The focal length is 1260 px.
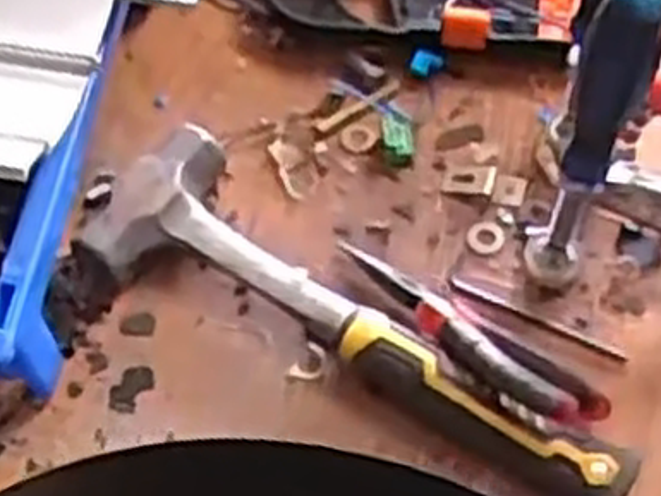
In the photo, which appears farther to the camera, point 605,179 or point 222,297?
point 222,297

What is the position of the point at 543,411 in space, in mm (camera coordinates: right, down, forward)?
(98, 75, 578)

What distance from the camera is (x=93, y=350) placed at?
635 millimetres

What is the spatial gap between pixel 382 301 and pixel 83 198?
0.559 ft

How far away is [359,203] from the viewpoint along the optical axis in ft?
2.21

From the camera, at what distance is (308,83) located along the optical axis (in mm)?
707

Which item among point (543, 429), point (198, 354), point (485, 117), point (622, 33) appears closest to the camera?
point (622, 33)

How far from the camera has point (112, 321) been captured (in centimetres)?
64.3

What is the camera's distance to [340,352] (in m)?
0.62

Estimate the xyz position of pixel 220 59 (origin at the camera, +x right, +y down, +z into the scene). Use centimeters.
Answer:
(-6.2, -10.6, 72.3)

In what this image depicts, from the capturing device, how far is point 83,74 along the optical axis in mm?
589

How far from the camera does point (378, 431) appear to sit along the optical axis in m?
0.61

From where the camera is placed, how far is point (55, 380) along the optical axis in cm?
62.4

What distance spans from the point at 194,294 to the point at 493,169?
0.17 m

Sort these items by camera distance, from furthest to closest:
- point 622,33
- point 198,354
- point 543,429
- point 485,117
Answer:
1. point 485,117
2. point 198,354
3. point 543,429
4. point 622,33

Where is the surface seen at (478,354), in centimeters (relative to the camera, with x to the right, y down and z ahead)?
(7.0, 5.1, 59.7)

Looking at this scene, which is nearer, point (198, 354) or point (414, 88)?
point (198, 354)

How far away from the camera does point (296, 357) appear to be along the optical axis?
0.63 metres

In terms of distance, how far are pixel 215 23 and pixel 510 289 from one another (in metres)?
0.24

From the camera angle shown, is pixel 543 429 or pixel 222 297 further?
pixel 222 297

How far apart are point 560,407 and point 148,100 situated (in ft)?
0.97

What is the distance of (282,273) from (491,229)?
0.11 m

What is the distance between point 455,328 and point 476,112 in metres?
0.15
